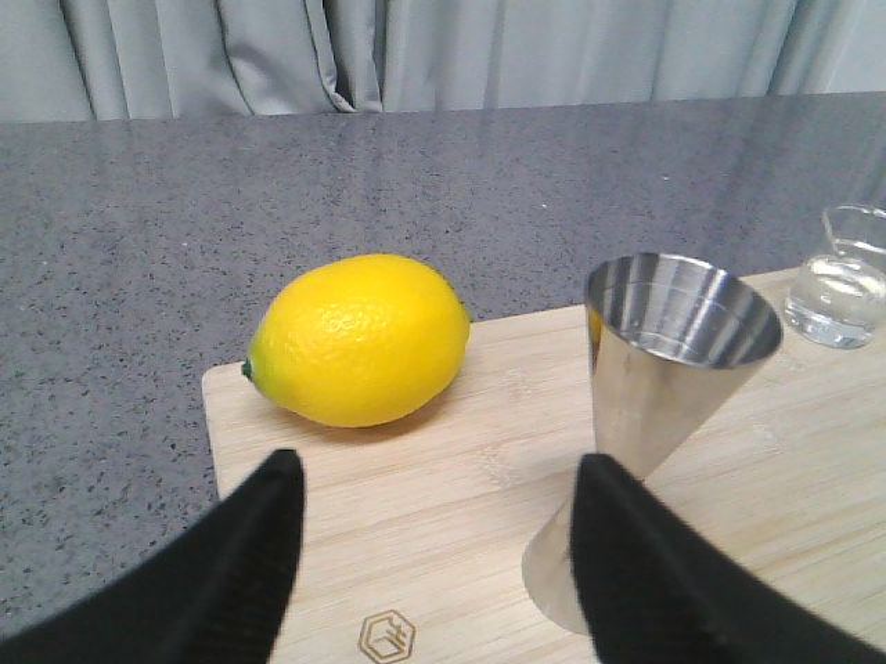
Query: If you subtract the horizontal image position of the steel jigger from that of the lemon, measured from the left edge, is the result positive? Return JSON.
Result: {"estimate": "no"}
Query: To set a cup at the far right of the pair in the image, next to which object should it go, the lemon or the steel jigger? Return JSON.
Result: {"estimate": "the steel jigger"}
